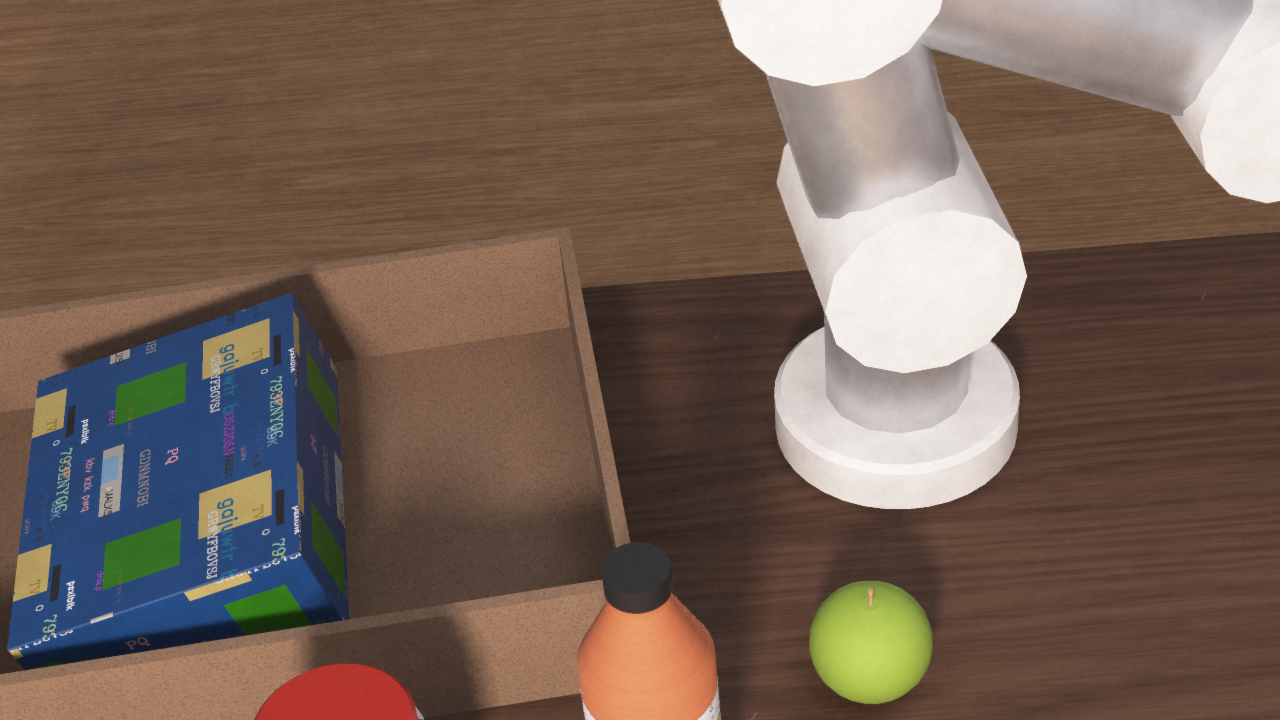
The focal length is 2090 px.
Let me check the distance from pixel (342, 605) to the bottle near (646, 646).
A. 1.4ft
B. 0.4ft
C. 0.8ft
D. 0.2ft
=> C
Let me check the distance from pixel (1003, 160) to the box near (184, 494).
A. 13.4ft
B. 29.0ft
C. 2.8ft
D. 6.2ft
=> D
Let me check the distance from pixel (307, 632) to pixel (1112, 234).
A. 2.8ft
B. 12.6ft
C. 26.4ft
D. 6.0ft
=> D
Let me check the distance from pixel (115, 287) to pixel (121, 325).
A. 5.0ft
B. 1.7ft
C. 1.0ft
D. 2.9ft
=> A
